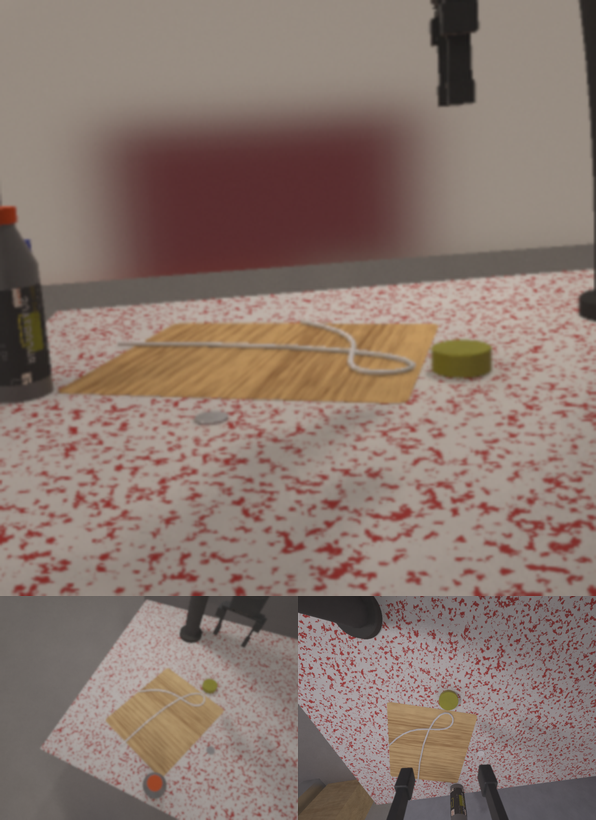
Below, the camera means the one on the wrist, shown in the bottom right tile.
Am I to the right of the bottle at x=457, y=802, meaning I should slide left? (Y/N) N
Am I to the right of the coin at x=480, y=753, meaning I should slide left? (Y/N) N
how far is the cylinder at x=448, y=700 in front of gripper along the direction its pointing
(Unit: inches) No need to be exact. 8 in
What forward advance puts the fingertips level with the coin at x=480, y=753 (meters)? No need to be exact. 0.21 m
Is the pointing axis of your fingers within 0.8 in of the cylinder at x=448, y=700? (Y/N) Y
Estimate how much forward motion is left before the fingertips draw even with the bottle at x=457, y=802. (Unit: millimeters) 143 mm
